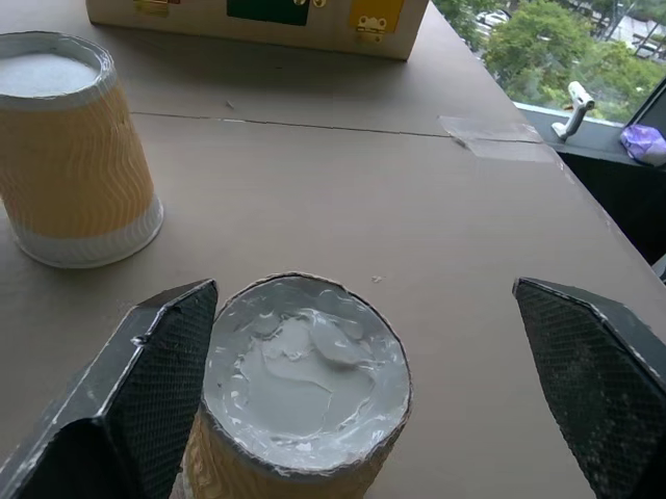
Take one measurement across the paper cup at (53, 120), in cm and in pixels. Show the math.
Real size ≈ 10.5 cm
Opposite edges: (24, 33), (102, 264)
Apparent size = sqrt((102 - 24)^2 + (264 - 33)^2) = 244 px
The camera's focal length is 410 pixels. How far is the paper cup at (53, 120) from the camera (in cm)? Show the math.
Depth = focal length * real size / apparent size = 410 * 10.5 / 244 = 17.6 cm
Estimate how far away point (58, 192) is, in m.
0.177
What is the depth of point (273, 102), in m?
0.322
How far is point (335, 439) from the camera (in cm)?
9.6
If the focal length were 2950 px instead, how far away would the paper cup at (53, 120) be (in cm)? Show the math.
Depth = focal length * real size / apparent size = 2950 * 10.5 / 244 = 126.9 cm
